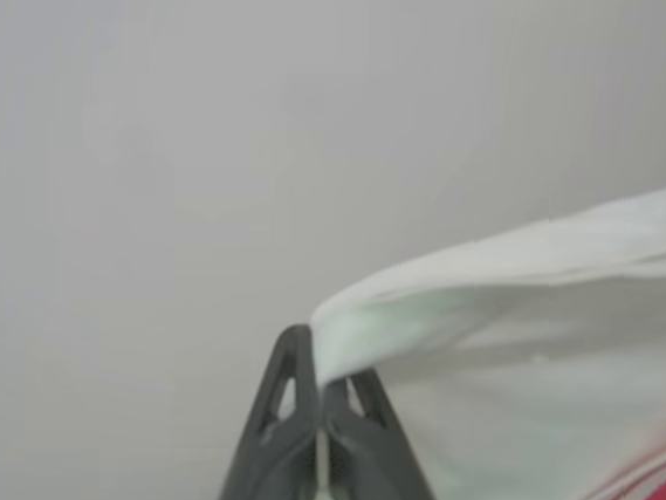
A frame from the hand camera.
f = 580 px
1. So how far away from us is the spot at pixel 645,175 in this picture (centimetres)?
49 cm
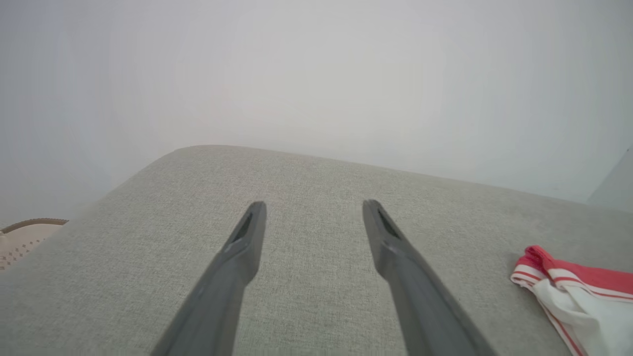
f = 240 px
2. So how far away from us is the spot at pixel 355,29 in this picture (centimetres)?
48 cm
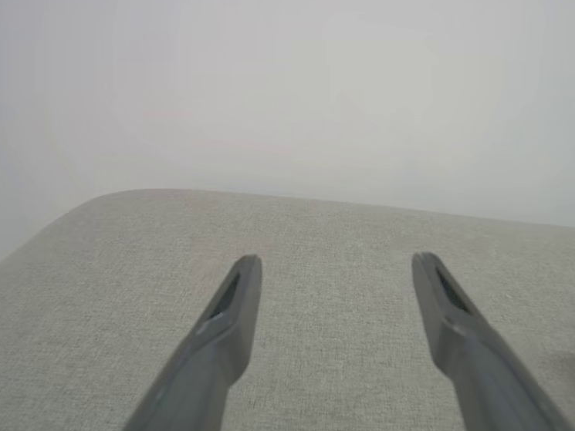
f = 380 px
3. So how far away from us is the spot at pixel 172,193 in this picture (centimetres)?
50 cm
